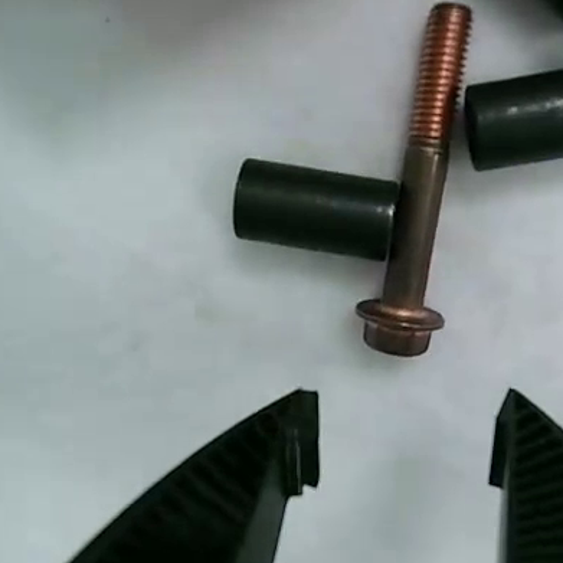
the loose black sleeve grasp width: 2 centimeters.
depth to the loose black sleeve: 14 centimeters.
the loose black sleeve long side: 3 centimeters.
